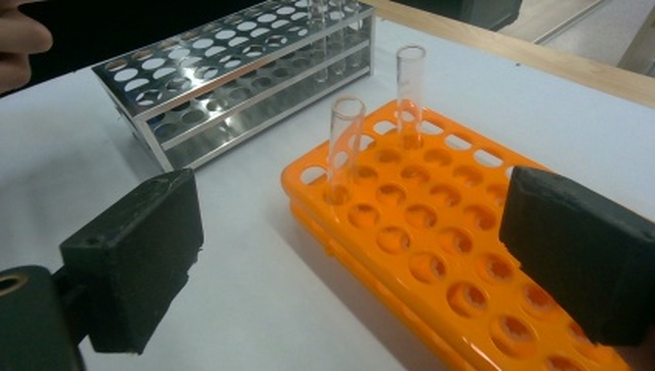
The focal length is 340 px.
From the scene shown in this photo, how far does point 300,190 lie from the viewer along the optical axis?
20.8 centimetres

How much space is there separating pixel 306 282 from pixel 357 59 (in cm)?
25.2

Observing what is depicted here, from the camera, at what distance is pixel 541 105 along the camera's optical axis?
1.053 ft

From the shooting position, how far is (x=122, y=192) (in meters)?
0.284

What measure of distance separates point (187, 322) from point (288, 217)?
0.096 metres

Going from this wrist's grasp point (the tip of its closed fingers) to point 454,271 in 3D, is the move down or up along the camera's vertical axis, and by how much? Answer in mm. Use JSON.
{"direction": "down", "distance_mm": 33}

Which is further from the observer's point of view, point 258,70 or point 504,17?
point 504,17

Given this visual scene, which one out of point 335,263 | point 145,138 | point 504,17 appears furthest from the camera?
point 504,17

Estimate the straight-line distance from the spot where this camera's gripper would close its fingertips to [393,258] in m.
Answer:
0.070

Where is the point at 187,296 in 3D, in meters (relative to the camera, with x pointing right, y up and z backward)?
(-0.090, -0.071, -0.217)

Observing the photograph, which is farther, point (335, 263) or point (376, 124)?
point (376, 124)

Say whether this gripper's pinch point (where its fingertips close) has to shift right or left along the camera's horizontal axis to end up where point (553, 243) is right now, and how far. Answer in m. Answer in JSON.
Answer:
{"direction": "right", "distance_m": 0.042}

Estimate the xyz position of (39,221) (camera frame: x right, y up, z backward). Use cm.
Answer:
(-23.2, -2.9, -26.9)

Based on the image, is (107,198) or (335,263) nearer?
(335,263)

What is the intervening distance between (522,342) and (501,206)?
0.074m

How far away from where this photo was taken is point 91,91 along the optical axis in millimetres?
399

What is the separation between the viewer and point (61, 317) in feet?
0.161

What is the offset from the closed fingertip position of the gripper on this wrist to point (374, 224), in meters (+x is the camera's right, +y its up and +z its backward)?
(0.018, -0.013, -0.077)

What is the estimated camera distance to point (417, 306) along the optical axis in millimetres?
159

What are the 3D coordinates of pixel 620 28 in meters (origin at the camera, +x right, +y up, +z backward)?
(1.657, 0.889, -1.880)

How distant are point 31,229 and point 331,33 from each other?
0.300 m

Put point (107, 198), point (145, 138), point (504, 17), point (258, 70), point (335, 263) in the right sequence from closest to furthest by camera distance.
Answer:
point (335, 263), point (145, 138), point (107, 198), point (258, 70), point (504, 17)

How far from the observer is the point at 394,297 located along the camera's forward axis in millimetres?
180

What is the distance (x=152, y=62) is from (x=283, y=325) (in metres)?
0.238

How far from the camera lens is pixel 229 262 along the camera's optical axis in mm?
232

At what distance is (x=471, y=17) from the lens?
1.536 m

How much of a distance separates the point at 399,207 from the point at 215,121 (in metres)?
0.172
